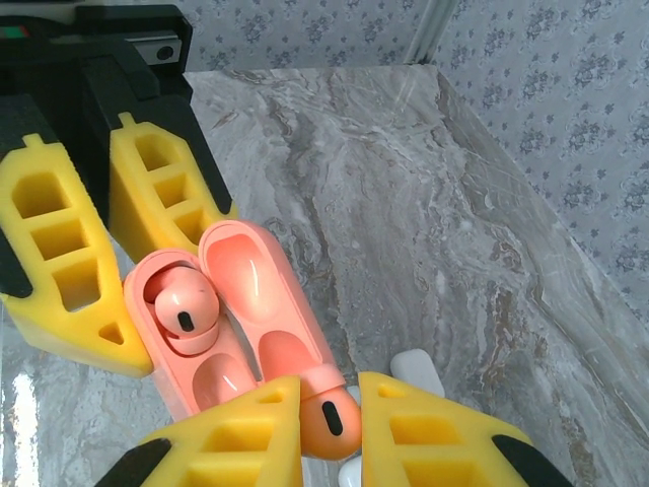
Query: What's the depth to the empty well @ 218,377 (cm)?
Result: The empty well @ 218,377 sits about 10.5 cm away.
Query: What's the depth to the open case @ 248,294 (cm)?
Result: The open case @ 248,294 sits about 10.4 cm away.
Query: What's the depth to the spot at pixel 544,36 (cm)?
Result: The spot at pixel 544,36 sits about 59.3 cm away.
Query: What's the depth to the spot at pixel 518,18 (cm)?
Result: The spot at pixel 518,18 sits about 62.5 cm away.
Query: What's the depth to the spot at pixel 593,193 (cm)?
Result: The spot at pixel 593,193 sits about 56.9 cm away.
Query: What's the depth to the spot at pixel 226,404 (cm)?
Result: The spot at pixel 226,404 sits about 7.6 cm away.
